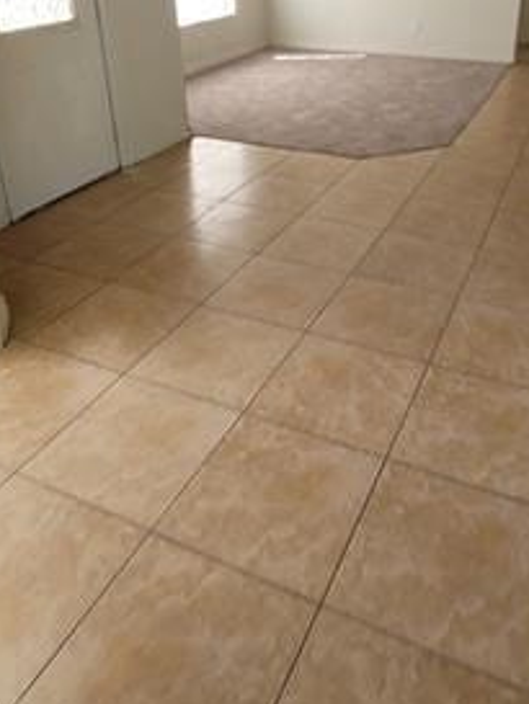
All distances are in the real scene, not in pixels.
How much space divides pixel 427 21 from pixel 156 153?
3940 millimetres

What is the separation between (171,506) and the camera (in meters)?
1.85

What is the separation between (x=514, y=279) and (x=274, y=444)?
4.50ft

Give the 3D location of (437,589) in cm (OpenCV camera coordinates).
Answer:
(41, 53, 162)

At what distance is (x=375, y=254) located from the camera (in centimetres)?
290

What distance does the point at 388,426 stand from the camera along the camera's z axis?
2.03 metres

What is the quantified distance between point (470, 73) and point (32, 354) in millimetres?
5160

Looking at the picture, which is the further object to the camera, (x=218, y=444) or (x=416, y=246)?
(x=416, y=246)

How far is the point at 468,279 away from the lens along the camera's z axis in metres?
2.68

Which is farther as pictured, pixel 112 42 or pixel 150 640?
pixel 112 42

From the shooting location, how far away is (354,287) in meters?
2.68

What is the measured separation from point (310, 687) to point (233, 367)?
41.6 inches

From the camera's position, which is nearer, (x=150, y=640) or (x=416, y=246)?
(x=150, y=640)

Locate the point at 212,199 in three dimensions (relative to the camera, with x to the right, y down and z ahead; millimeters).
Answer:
(-290, -885, 3503)

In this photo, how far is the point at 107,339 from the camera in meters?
2.48

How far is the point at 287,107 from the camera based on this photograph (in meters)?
5.00

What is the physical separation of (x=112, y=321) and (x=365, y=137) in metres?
2.55

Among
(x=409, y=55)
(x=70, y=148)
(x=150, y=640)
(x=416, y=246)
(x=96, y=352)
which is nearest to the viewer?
(x=150, y=640)

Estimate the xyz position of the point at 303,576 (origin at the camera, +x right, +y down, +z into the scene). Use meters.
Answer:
(0.10, 0.51, 1.67)

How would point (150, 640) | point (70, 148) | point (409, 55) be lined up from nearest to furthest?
point (150, 640)
point (70, 148)
point (409, 55)

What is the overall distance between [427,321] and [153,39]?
2.65m

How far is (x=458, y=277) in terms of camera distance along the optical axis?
8.88ft

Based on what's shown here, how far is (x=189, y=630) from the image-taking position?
158 centimetres
